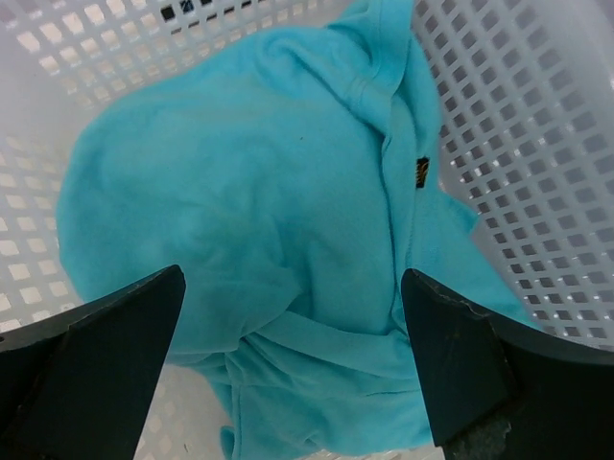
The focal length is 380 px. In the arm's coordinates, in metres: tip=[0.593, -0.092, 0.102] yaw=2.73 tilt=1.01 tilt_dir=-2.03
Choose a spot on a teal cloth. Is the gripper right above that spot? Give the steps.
Teal cloth: at (256, 170)
Going straight down, the gripper lands at: (288, 278)
Error right in the image ~ -0.016 m
Error up in the image ~ 0.054 m
Image right, in the arm's axes = (cos(yaw), sin(yaw)) = (cos(2.73), sin(2.73)) = (-0.916, 0.400)
Image up, in the arm's axes = (-sin(yaw), cos(yaw)) = (-0.400, -0.916)
Move = error right * image right + error up * image up = -0.016 * (-0.916, 0.400) + 0.054 * (-0.400, -0.916) = (-0.007, -0.056) m
Goal = tip + move = (0.593, -0.092) + (-0.007, -0.056) = (0.586, -0.148) m
Distance to move = sqrt((-0.007)**2 + (-0.056)**2) = 0.056 m
Lined up (within 0.02 m)? 0.056 >= 0.02, so no
